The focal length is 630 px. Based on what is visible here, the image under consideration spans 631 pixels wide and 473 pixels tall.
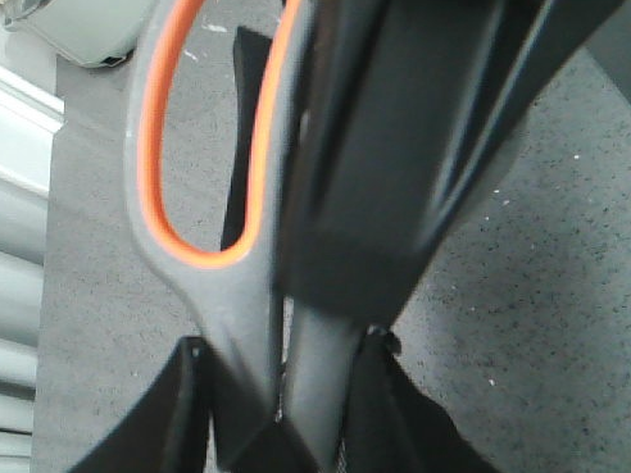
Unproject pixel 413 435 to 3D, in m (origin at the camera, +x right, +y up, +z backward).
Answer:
(0.013, -0.026, -0.084)

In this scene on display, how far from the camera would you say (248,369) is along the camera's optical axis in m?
0.112

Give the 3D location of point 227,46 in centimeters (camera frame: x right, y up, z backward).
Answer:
(-10.1, 21.8, -71.5)

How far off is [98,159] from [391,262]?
762 mm

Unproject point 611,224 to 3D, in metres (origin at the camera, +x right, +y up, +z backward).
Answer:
(0.172, 0.007, -0.381)

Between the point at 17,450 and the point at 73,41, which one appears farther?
the point at 73,41

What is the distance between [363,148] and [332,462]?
59 mm

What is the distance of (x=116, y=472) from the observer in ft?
0.237

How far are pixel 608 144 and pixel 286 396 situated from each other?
35.0 centimetres

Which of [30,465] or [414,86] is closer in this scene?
[414,86]

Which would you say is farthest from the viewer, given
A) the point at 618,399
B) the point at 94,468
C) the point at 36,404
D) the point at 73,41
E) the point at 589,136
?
the point at 73,41

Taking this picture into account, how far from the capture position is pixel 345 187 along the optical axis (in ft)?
0.341

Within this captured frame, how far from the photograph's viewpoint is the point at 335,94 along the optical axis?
99 mm

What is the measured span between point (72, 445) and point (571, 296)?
47.3 cm

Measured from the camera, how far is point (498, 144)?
10.0 centimetres

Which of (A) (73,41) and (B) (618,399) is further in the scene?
(A) (73,41)

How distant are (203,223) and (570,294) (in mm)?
354

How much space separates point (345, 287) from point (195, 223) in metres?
0.532

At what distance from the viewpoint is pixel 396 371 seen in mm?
102

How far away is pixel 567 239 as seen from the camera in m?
0.394

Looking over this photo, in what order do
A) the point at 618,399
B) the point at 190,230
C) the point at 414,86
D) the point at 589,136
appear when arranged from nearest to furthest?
the point at 414,86 → the point at 618,399 → the point at 589,136 → the point at 190,230

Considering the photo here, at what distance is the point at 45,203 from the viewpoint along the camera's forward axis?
0.848 m

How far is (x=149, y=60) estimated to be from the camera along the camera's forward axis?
11.1 cm
